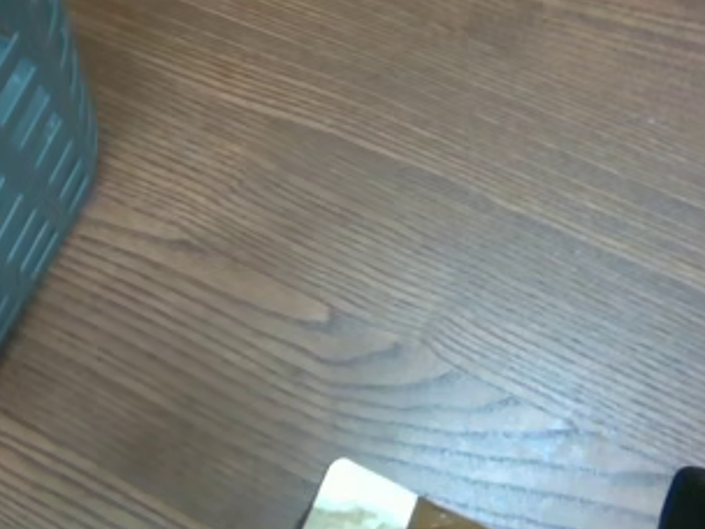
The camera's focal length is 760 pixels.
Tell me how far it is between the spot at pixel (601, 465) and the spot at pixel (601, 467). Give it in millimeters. about 1 mm
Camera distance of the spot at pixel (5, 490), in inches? about 14.0 in
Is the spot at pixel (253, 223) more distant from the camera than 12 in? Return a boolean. true
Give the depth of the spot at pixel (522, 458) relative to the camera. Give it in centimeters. about 38.6 cm
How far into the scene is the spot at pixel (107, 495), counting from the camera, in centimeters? about 36.0 cm
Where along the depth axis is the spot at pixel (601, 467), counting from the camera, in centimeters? about 38.9 cm
